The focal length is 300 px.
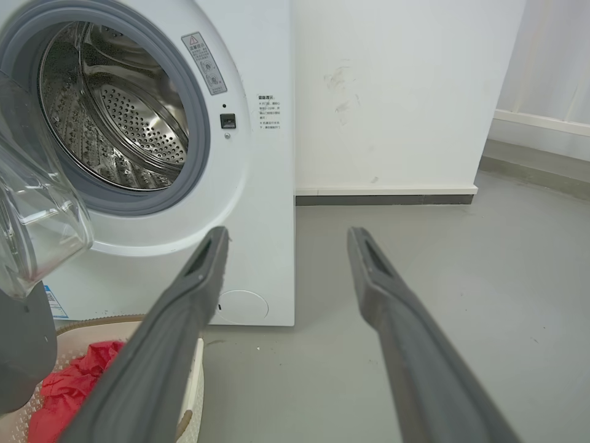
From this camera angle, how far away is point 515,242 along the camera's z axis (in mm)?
982

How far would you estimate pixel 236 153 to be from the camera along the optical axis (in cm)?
47.6

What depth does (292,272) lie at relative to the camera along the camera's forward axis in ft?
1.95

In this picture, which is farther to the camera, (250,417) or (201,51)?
(250,417)

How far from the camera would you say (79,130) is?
70.9cm

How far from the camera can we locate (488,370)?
2.072 ft

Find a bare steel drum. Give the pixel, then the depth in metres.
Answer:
(117,123), 0.808 metres

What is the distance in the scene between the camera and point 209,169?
496 millimetres

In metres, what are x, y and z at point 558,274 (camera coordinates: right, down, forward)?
(0.734, 0.147, 0.861)

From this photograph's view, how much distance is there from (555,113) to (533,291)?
1.04 m

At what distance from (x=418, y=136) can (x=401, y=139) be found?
5.9 centimetres

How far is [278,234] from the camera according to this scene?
541mm

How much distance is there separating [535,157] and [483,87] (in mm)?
718

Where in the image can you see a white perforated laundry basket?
(191, 394)

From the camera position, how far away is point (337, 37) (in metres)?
0.88

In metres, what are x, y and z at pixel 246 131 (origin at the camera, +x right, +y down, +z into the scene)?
(-0.075, -0.136, 0.455)

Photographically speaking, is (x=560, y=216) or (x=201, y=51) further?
(x=560, y=216)

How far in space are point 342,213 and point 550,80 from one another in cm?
115.0

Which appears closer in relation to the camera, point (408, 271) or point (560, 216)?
point (408, 271)
